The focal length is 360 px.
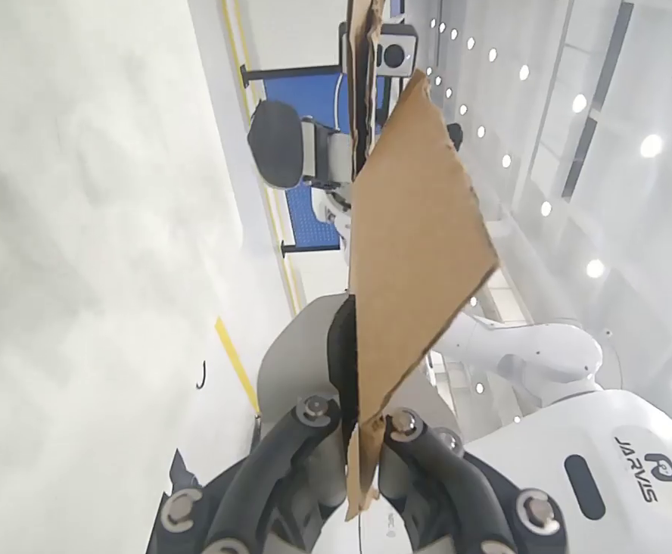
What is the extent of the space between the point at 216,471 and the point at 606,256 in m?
5.04

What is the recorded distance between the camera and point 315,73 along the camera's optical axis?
282.3 cm

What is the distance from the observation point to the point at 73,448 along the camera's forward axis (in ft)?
0.83

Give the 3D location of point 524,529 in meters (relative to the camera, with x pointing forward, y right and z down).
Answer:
(0.059, 0.036, 0.047)

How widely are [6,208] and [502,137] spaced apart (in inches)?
284.61

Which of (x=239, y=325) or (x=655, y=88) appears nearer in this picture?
(x=239, y=325)

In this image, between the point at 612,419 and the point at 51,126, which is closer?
the point at 51,126

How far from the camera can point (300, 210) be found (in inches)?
140.31

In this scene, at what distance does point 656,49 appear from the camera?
361.7 centimetres

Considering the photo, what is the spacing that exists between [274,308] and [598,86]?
4.71 metres

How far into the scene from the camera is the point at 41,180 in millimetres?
256

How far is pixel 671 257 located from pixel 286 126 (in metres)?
4.91

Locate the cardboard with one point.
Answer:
[413,238]

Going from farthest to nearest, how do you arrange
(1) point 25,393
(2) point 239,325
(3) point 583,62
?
(3) point 583,62 → (2) point 239,325 → (1) point 25,393

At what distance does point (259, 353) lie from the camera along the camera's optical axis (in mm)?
2705

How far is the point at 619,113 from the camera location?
162.93 inches

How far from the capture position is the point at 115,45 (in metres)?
0.35

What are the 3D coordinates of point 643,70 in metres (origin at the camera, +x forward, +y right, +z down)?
(3.795, 3.328, -2.271)
